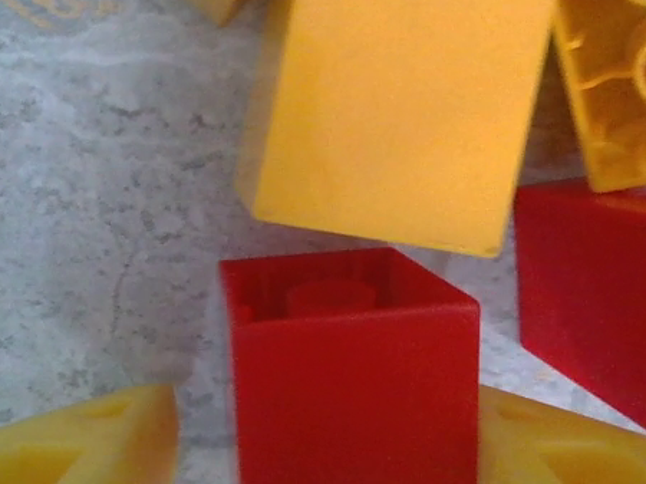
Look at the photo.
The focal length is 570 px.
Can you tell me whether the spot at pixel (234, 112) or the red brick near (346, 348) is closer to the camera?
The red brick near (346, 348) sits closer.
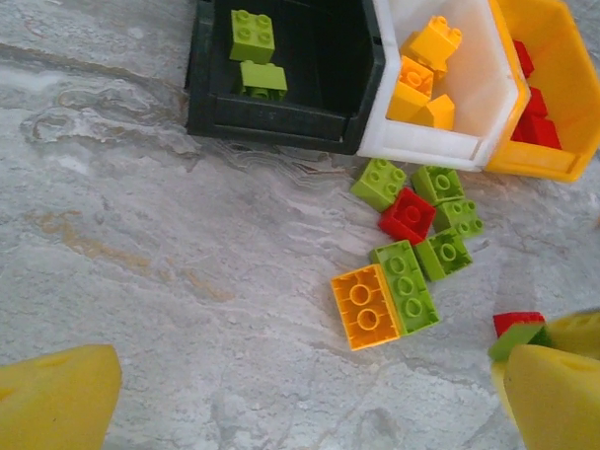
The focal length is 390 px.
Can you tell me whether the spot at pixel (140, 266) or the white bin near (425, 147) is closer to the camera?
The spot at pixel (140, 266) sits closer.
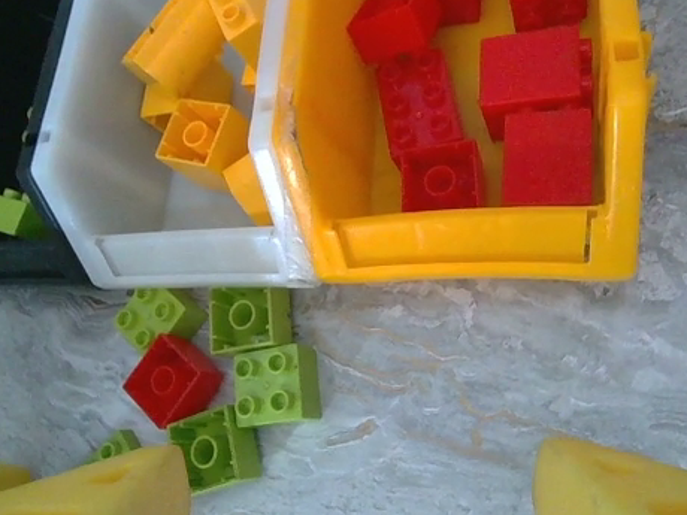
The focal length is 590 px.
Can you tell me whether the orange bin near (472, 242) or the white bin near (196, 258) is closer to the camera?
The orange bin sits closer.
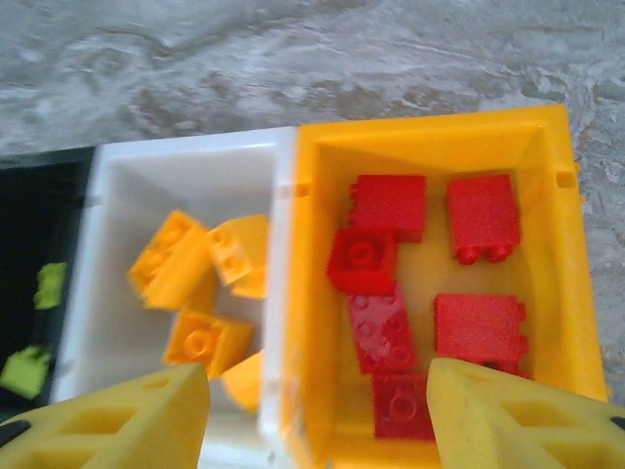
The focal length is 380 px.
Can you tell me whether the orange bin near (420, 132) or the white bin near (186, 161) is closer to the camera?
The orange bin sits closer.
